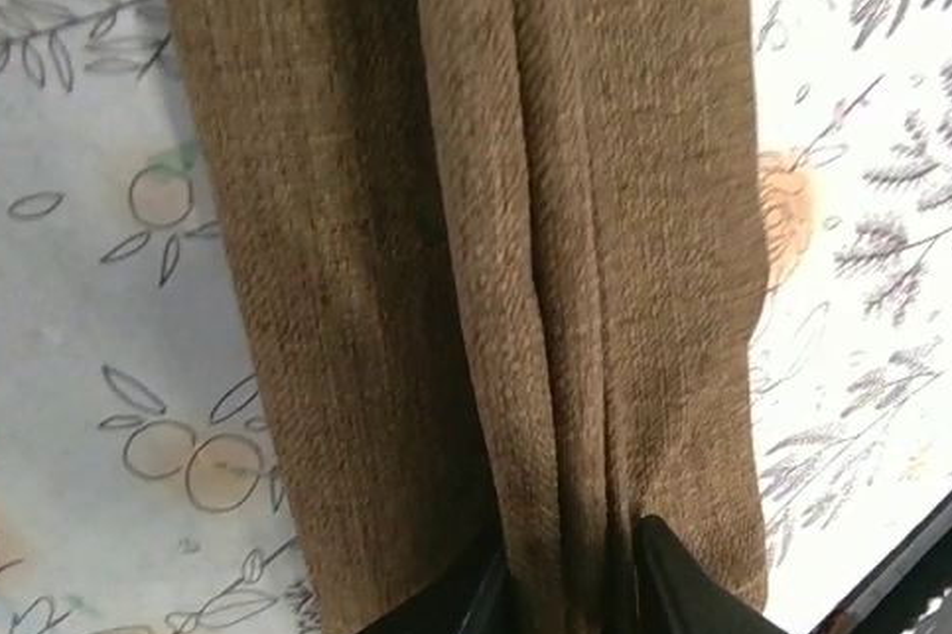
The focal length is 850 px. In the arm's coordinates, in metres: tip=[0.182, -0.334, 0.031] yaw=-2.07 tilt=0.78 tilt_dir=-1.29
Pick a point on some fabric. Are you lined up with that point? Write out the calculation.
Fabric: pixel (511, 298)
Spot straight below the gripper: (525, 485)
Offset right in the picture ≈ -0.020 m
Offset up in the picture ≈ 0.045 m
Picture right, in the arm's axes = (cos(yaw), sin(yaw)) = (cos(-2.07), sin(-2.07)) = (-0.479, -0.878)
Picture up, in the arm's axes = (-sin(yaw), cos(yaw)) = (0.878, -0.479)
Move = offset right × picture right + offset up × picture up = -0.020 × (-0.479, -0.878) + 0.045 × (0.878, -0.479) = (0.049, -0.004) m
Target = tip + move = (0.182, -0.334) + (0.049, -0.004) = (0.231, -0.338) m
Distance to move = √(0.049² + (-0.004)²) = 0.049 m
Lined up (within 0.02 m)? 0.049 ≥ 0.02, so no
